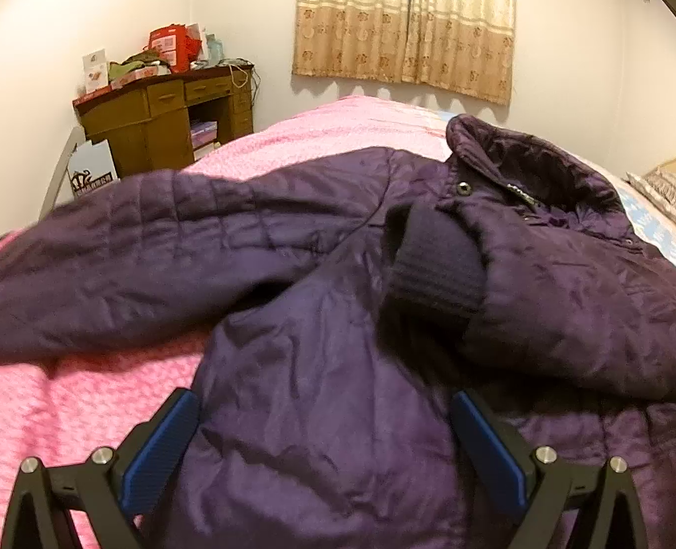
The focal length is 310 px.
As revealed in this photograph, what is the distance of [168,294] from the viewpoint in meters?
0.12

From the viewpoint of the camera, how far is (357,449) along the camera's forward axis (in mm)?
88

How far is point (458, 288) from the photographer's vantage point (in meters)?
0.11

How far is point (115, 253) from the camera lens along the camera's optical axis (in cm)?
13.5

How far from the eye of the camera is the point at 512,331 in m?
0.10

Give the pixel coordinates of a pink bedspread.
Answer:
(58, 412)

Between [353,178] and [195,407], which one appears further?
[353,178]

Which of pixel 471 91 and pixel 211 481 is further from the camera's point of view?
pixel 471 91

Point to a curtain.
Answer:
(401,24)

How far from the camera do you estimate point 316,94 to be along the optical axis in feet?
5.84

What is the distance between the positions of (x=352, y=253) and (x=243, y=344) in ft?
0.25

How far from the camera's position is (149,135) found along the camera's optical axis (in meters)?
1.03

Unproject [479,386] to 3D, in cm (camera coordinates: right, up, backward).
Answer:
(6.2, -4.7, -11.4)

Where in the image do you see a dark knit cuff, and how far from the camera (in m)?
(436, 274), 0.109 m

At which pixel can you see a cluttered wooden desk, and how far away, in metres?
(167, 114), 1.090 metres

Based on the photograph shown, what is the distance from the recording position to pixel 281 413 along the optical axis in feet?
0.31

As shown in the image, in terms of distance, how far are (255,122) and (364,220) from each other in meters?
2.15

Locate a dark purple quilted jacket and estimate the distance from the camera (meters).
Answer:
[311, 283], 0.141 meters

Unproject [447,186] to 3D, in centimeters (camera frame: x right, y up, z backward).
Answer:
(9.3, 7.6, -23.8)

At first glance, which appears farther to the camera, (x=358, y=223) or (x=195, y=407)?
(x=358, y=223)

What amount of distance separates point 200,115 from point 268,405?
197.3 cm

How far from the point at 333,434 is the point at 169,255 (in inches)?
4.68
